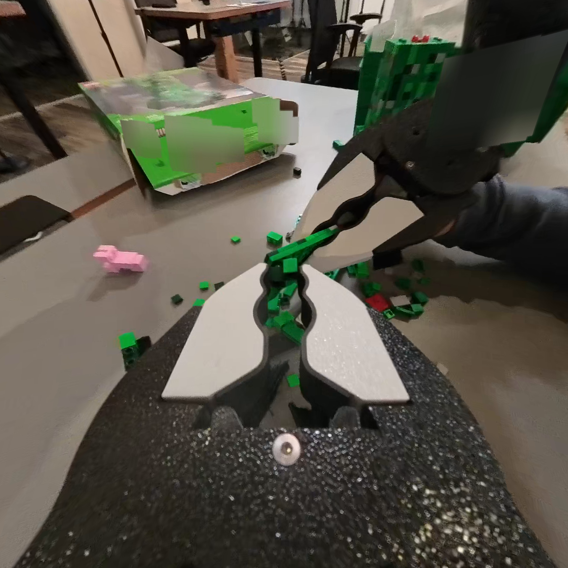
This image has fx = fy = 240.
**Pixel (295,290) — depth? In millimeters, please. Format: JSON**
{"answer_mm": 233}

**need distance pixel (371,394) to pixel (144,297)
In millimeters, please. Format: JSON**
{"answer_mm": 229}

**Pixel (144,297) or pixel (567,114), which one's closer? Format: JSON**
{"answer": "pixel (144,297)"}

